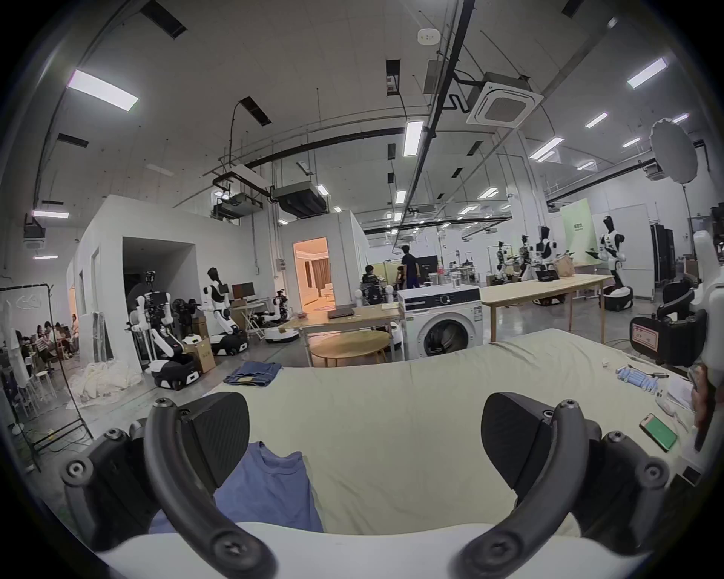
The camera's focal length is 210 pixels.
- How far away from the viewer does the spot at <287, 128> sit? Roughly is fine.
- 443cm
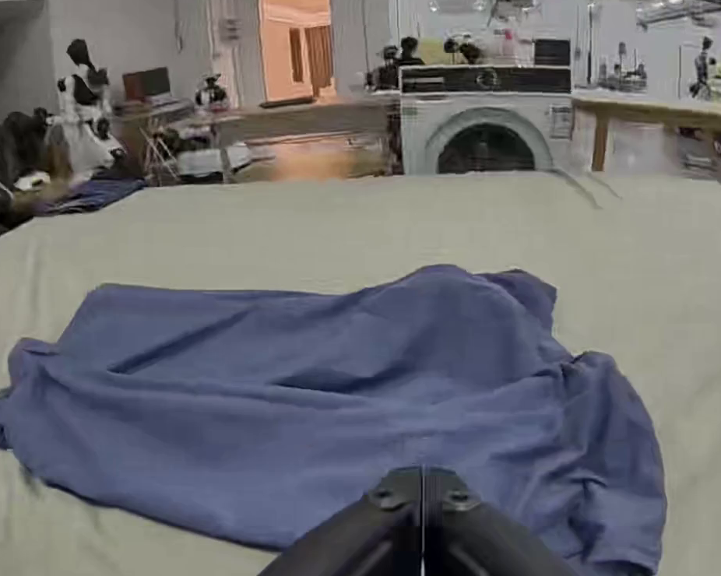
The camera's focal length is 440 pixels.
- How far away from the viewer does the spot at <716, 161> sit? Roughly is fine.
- 355cm
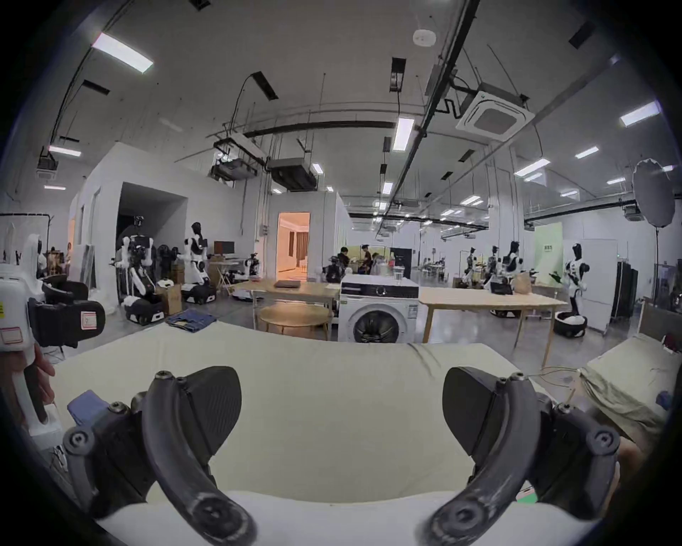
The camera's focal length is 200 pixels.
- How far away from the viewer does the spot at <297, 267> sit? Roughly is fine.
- 675cm
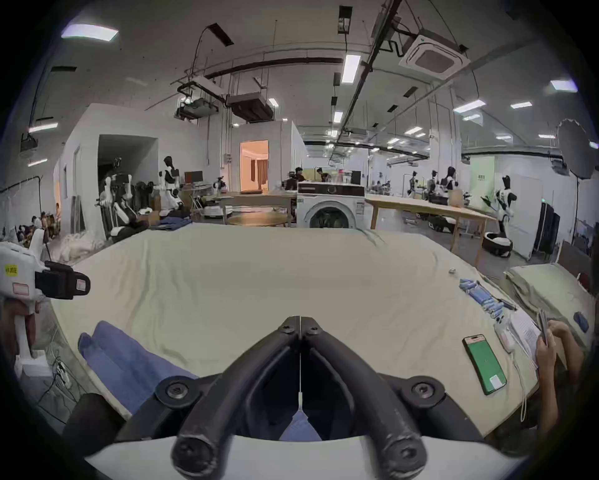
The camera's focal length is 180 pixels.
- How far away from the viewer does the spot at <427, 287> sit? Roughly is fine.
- 47cm
